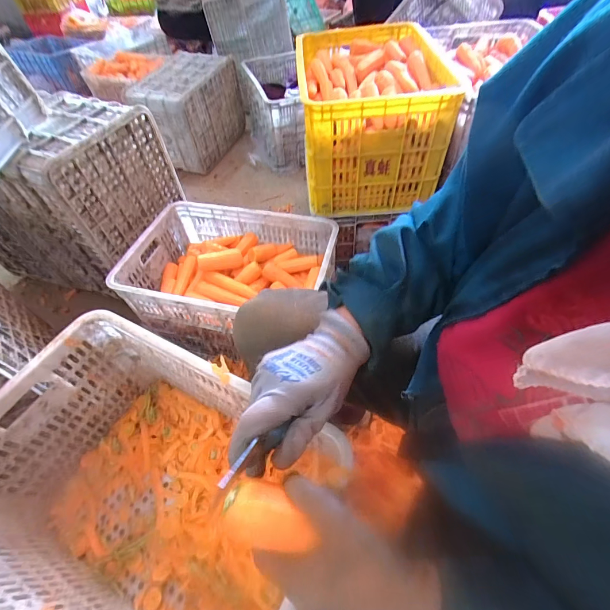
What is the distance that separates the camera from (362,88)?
80.5 centimetres

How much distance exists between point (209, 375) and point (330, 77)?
854 millimetres

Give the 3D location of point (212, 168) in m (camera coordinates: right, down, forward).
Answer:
(-0.508, -0.755, 1.776)

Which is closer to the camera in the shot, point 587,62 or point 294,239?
point 587,62

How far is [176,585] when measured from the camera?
649 millimetres

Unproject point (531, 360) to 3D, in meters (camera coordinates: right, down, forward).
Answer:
(0.113, 0.028, 0.161)

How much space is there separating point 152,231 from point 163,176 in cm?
22.6

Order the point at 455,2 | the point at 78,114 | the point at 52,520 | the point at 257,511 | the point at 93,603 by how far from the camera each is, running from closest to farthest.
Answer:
the point at 257,511 → the point at 93,603 → the point at 52,520 → the point at 78,114 → the point at 455,2

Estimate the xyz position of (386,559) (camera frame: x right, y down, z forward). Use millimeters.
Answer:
(58, 180, 228)

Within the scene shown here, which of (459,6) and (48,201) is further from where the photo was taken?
(459,6)

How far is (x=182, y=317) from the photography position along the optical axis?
0.846 metres

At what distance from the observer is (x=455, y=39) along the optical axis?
3.288 ft

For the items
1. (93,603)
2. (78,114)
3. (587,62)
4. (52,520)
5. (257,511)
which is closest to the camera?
(587,62)

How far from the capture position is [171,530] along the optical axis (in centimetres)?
70.0

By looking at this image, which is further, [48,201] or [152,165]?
[152,165]

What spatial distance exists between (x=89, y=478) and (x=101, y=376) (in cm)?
26.3

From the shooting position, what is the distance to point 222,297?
86.6 centimetres

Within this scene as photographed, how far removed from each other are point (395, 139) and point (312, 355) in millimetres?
662

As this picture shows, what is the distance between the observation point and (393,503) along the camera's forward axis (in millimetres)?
603

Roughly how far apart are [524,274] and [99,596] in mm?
876

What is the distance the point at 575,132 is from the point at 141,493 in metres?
0.952

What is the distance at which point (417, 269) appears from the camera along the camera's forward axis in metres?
0.314

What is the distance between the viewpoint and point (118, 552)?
2.196ft
